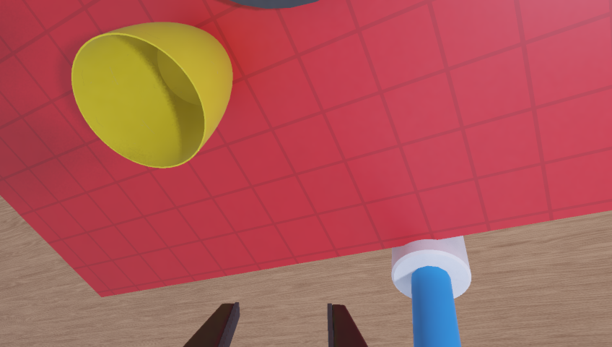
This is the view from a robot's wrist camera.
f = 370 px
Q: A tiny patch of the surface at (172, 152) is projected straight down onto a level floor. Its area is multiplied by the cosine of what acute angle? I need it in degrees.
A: about 87 deg
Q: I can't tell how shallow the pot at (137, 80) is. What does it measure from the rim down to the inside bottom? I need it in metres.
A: about 0.097 m
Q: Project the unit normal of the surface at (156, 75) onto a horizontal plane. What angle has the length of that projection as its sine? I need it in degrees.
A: about 69 deg
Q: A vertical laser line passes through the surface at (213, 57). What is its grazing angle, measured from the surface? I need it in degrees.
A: about 9 deg
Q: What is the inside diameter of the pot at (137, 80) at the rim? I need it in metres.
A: about 0.109 m
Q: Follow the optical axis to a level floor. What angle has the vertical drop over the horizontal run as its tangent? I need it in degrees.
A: about 54 deg
